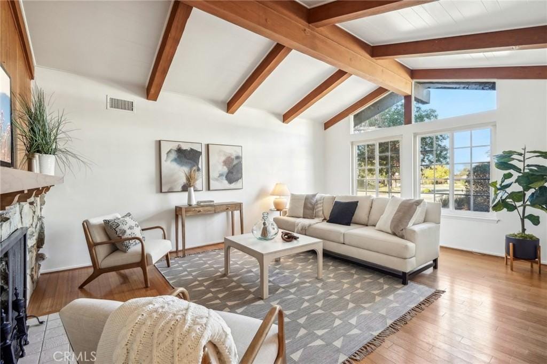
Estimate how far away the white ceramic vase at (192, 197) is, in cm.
418.4
